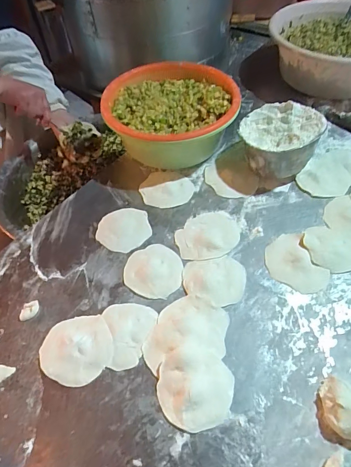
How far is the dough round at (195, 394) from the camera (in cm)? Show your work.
Opposite edges: (189, 344), (189, 432)
Physical size ≈ 11.6 cm
Size in the image = 432 - 344 = 88 px
Focal length ≈ 340 px
Depth = focal length * physical size / size in the image = 340 * 11.6 / 88 = 44.8 cm
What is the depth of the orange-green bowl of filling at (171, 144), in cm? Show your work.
Opposite edges: (100, 108), (240, 108)
Physical size ≈ 29.8 cm
Size in the image = 240 - 100 = 140 px
Depth = focal length * physical size / size in the image = 340 * 29.8 / 140 = 72.4 cm
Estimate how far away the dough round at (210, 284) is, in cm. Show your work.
Opposite edges: (182, 281), (246, 281)
Physical size ≈ 10.2 cm
Size in the image = 246 - 182 = 64 px
Depth = focal length * physical size / size in the image = 340 * 10.2 / 64 = 54.2 cm
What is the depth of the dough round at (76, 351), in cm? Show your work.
Opposite edges: (38, 352), (113, 351)
Physical size ≈ 10.8 cm
Size in the image = sqrt((113 - 38)^2 + (352 - 351)^2) = 75 px
Depth = focal length * physical size / size in the image = 340 * 10.8 / 75 = 49.0 cm
